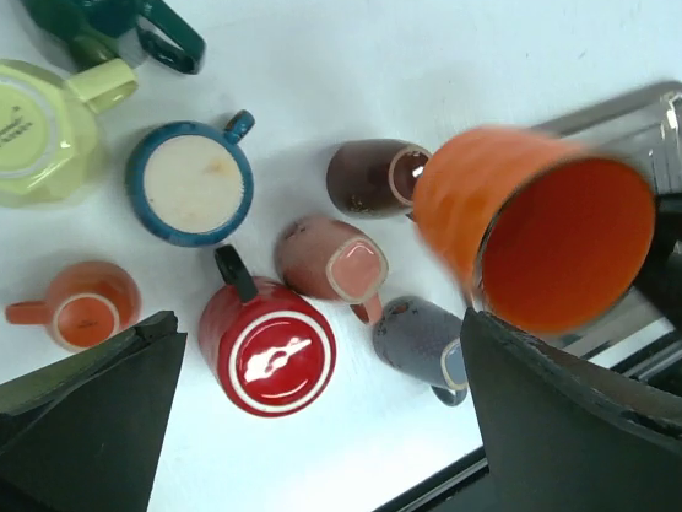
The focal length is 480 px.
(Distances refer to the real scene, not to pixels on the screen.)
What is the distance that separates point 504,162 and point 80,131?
0.210m

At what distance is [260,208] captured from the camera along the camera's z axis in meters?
0.386

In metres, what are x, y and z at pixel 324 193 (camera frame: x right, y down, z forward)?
(-0.014, -0.052, 0.406)

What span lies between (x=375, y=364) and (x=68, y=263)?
0.875 feet

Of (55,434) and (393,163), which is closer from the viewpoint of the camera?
(55,434)

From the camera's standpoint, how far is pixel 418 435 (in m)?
0.467

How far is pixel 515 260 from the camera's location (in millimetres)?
265

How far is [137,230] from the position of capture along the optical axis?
352mm

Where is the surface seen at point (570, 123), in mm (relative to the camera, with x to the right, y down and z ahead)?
(235, -135, 497)

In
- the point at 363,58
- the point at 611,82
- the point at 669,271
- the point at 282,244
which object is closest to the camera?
the point at 669,271

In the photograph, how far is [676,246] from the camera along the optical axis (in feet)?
0.736

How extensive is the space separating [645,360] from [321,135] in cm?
48.5

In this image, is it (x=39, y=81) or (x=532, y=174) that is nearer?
(x=532, y=174)

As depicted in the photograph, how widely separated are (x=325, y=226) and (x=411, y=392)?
20.1 cm

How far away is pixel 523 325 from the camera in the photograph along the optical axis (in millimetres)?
226

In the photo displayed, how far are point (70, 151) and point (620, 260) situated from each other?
276 mm

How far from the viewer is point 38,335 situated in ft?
1.090

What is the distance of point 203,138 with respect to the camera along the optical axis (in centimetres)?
30.4

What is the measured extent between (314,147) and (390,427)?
26.7cm

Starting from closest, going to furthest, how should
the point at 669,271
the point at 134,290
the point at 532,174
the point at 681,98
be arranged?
the point at 532,174
the point at 669,271
the point at 134,290
the point at 681,98

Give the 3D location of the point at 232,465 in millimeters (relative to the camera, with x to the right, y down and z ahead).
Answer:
(-91, 176, 397)

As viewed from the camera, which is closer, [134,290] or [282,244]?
[134,290]

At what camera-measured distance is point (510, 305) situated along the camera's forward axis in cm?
23.8
